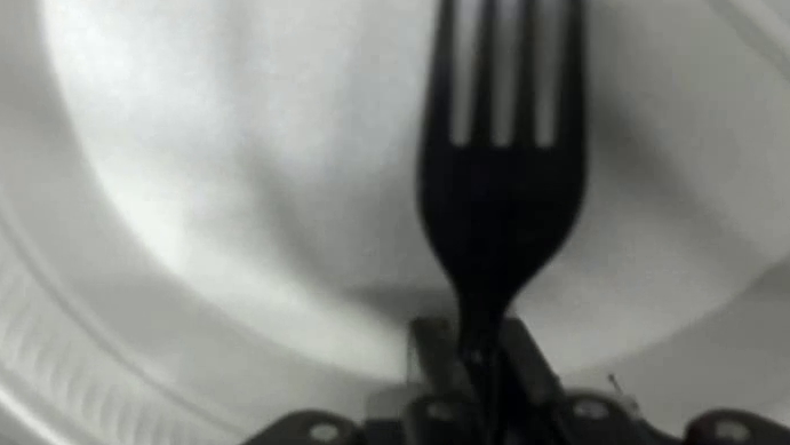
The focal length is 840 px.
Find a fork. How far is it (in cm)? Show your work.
Position in the image: (502, 192)
Edges: (420, 144), (585, 149)
Apparent span = √((585 − 420)² + (149 − 144)²) = 165 px
True span ≈ 3.0 cm
Depth = focal length × true span / apparent span = 840 × 3.0 / 165 = 15.3 cm
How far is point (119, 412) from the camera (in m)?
0.16
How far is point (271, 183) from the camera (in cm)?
16.2
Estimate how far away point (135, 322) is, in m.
0.17
